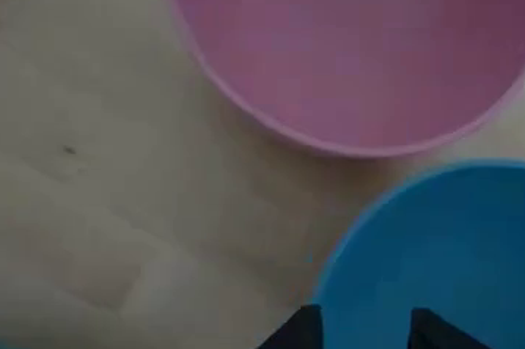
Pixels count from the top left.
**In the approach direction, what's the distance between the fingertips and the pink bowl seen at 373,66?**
14.6 cm from the fingertips.

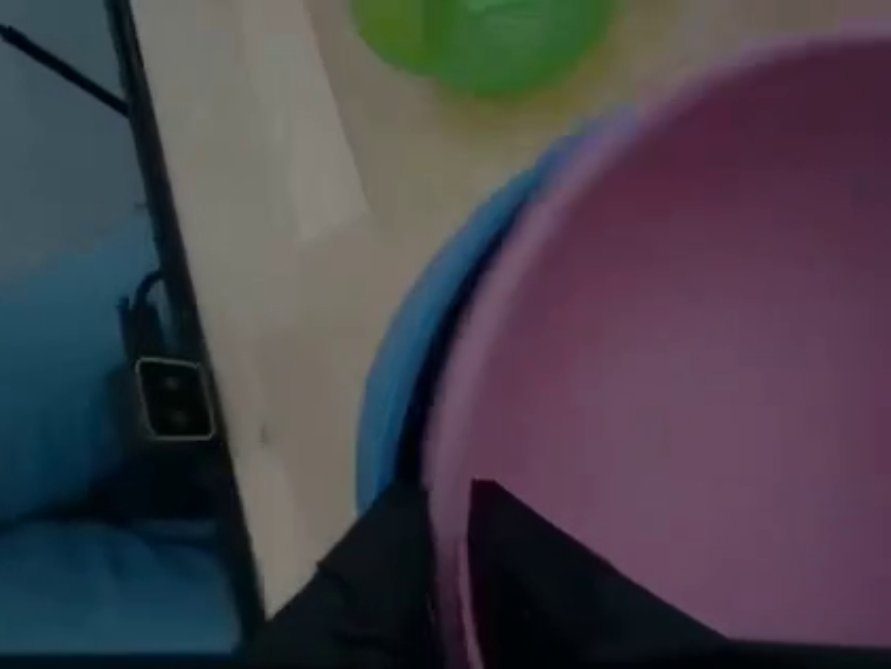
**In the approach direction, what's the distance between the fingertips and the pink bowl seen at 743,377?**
3.5 cm from the fingertips.

